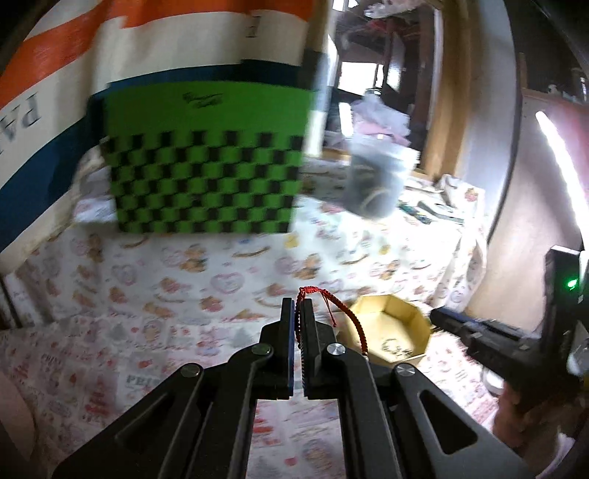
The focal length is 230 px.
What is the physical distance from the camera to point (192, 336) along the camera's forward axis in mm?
242

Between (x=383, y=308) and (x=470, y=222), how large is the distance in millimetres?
253

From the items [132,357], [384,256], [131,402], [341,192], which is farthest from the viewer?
[341,192]

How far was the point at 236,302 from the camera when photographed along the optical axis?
276 millimetres

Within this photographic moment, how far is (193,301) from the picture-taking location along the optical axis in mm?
258

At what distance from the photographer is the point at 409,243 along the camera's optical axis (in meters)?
0.283

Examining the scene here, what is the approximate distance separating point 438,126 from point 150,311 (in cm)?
63.1

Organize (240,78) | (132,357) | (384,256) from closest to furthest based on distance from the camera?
(132,357)
(240,78)
(384,256)

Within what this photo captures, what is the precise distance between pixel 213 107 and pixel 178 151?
0.043m

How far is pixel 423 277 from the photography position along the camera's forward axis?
33.7 centimetres

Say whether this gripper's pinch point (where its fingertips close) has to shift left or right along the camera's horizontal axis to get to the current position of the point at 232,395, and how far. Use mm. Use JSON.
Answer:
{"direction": "left", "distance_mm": 18}

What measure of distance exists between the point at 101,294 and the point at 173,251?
143 millimetres

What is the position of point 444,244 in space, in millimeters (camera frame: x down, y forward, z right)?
(-2, 307, 244)

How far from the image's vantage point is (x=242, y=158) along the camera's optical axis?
6.50 inches

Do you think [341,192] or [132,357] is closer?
[132,357]

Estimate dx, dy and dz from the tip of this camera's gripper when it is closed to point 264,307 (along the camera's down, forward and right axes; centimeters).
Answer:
(4.7, 16.0, -3.8)

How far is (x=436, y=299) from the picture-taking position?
1.218 feet

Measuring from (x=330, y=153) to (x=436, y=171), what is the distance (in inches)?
10.70

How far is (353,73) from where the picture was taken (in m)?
0.451

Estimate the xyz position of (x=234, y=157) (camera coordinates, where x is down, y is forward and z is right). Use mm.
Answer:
(-69, 163, -46)

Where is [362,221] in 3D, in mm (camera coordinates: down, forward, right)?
(-29, 264, 83)

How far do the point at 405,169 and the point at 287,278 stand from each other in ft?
0.661

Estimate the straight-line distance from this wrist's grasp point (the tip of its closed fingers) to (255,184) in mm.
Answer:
104

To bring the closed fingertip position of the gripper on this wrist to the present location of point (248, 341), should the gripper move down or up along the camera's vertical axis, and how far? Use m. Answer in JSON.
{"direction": "down", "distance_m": 0.083}

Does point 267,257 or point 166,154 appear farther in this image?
point 267,257

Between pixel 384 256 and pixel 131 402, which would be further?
pixel 384 256

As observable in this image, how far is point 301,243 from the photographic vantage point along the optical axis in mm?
249
